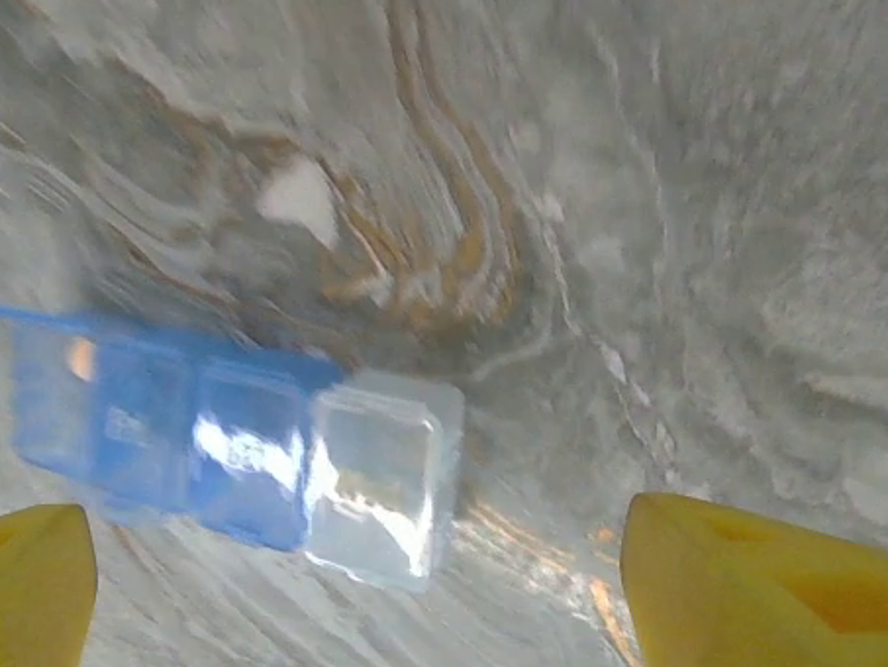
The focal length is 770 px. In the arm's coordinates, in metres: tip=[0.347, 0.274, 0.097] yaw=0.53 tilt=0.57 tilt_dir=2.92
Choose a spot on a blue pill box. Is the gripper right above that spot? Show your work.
Blue pill box: pixel (234, 442)
Spot straight below the gripper: (511, 387)
Error right in the image ~ -0.055 m
Error up in the image ~ -0.012 m
Image right, in the arm's axes = (cos(yaw), sin(yaw)) = (cos(0.53), sin(0.53)) = (0.863, 0.506)
Image up, in the arm's axes = (-sin(yaw), cos(yaw)) = (-0.506, 0.863)
Move = error right * image right + error up * image up = -0.055 * (0.863, 0.506) + (-0.012) * (-0.506, 0.863) = (-0.041, -0.038) m
New position = tip + move = (0.347, 0.274) + (-0.041, -0.038) = (0.306, 0.236) m
Length of the move = sqrt((-0.041)**2 + (-0.038)**2) = 0.056 m
Lined up (within 0.02 m)? 0.056 >= 0.02, so no
